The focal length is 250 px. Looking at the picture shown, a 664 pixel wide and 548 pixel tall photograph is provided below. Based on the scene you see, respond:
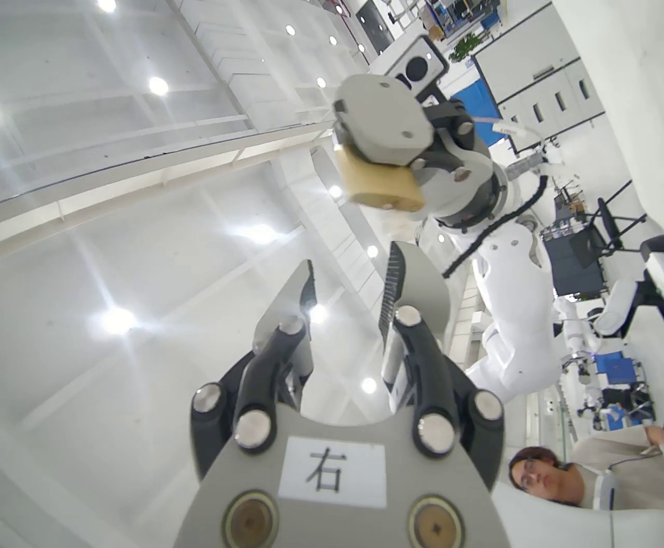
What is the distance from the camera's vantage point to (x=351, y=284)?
3.86 meters

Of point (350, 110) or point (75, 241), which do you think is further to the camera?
point (75, 241)

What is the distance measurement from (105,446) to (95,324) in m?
1.03

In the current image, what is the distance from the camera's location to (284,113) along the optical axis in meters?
3.70

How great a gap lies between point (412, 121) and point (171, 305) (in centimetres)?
296.6

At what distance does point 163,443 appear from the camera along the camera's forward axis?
2.11 metres

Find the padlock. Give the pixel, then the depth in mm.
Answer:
(376,183), 134 mm

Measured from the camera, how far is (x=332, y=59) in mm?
4636

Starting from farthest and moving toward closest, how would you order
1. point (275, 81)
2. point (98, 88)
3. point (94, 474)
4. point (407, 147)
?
point (275, 81) > point (98, 88) > point (94, 474) > point (407, 147)

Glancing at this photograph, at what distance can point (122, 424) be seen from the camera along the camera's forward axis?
1967mm

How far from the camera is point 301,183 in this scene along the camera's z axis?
3.64m

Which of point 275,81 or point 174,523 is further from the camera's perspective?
point 275,81

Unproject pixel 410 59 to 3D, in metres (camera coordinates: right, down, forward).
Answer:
(0.055, -0.166, 0.196)

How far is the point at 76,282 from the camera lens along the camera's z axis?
1.99 metres

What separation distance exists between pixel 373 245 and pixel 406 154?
4.39 meters

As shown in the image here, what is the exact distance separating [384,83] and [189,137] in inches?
144.61

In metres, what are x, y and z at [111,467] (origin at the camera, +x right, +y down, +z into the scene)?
(-1.965, 1.709, 1.835)

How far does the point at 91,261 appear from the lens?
2.09m
